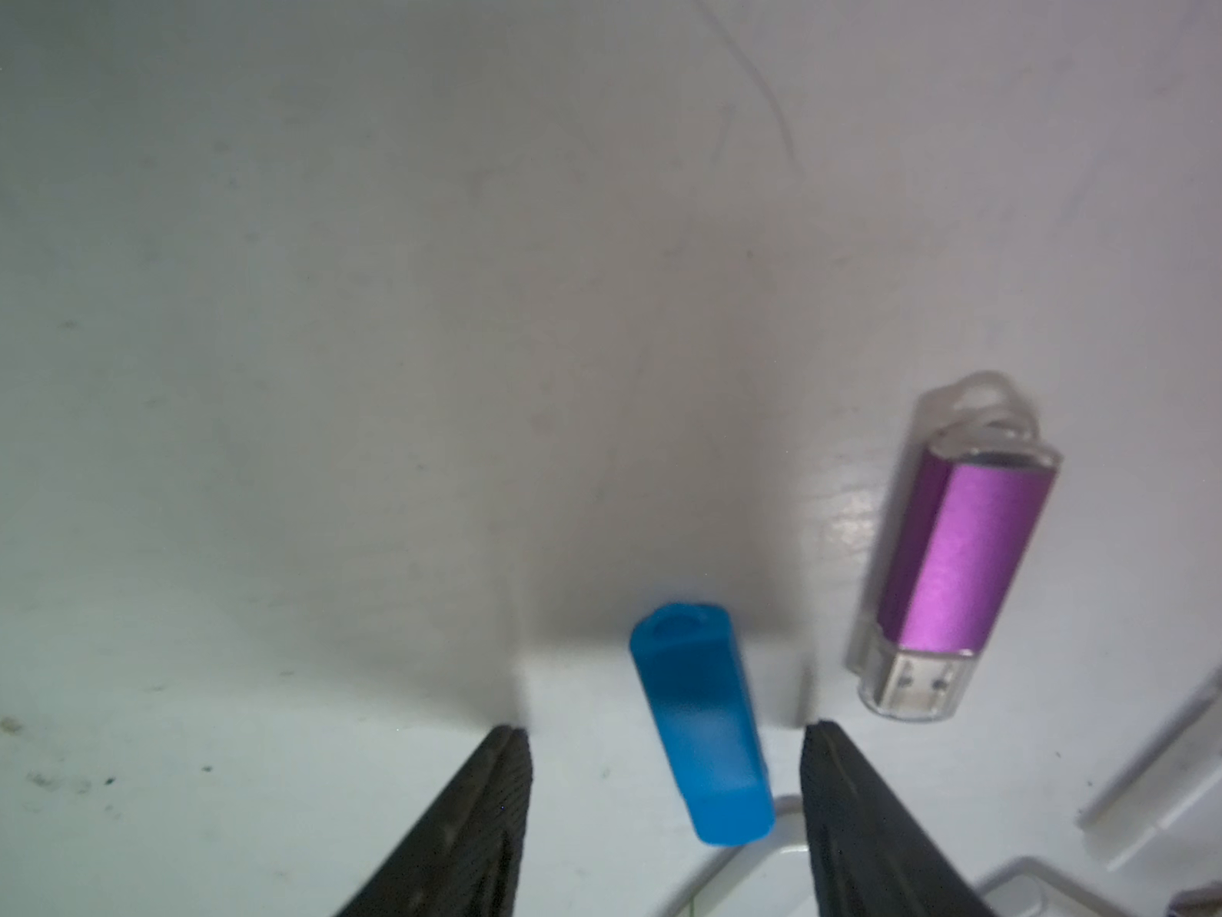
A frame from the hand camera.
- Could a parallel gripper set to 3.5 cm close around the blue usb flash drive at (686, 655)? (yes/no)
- yes
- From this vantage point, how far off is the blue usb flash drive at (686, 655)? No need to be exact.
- 0.09 m
